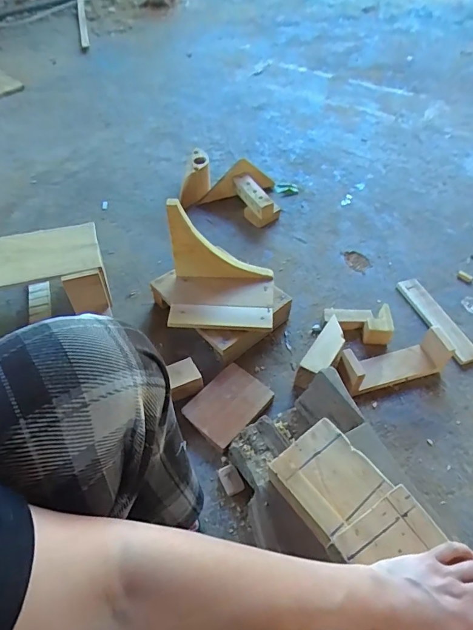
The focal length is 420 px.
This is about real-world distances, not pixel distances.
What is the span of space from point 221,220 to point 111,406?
36.92 inches

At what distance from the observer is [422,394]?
0.811 meters

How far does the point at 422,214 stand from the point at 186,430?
0.924 meters

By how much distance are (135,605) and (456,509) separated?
630 millimetres

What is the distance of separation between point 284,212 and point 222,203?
177mm

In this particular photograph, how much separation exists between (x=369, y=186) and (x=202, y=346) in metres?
0.792

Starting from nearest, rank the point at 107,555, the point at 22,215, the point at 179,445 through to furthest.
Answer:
1. the point at 107,555
2. the point at 179,445
3. the point at 22,215

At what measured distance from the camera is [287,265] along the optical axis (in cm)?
103.4

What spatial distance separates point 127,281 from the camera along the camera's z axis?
3.329ft

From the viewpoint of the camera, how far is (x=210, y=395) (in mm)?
767

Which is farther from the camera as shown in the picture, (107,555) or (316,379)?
(316,379)

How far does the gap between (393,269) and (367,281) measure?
0.081 metres

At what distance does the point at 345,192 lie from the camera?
1264 millimetres

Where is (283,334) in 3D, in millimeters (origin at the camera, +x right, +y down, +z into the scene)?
(100, 41, 888)

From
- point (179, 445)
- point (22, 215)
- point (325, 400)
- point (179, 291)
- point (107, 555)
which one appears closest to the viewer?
point (107, 555)

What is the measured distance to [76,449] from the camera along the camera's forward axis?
0.240m

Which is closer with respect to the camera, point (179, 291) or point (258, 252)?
point (179, 291)

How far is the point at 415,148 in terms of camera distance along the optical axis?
145.2 centimetres

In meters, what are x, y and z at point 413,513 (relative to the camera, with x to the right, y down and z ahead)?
(0.187, 0.210, 0.437)

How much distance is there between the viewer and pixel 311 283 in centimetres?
100.0

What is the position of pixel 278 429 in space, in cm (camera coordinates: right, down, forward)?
(6.8, 18.7, 68.0)

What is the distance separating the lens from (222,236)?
1.091 meters

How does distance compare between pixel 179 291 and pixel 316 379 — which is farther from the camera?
pixel 179 291
